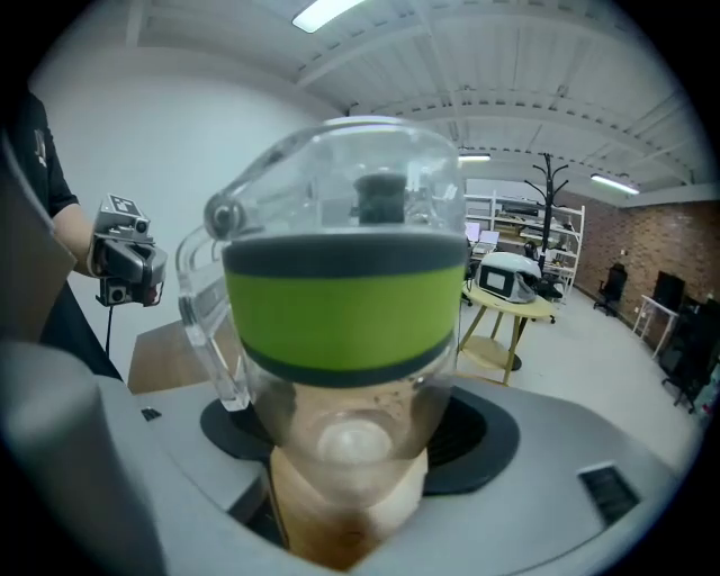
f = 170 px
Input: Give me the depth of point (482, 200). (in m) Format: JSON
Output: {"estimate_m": 2.99}
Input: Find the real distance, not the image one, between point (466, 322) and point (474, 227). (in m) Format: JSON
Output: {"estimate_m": 1.90}
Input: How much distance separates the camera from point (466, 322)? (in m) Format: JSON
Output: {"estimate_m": 1.92}
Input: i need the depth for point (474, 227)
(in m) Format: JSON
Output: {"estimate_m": 2.71}
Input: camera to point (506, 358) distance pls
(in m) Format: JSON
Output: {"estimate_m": 0.94}
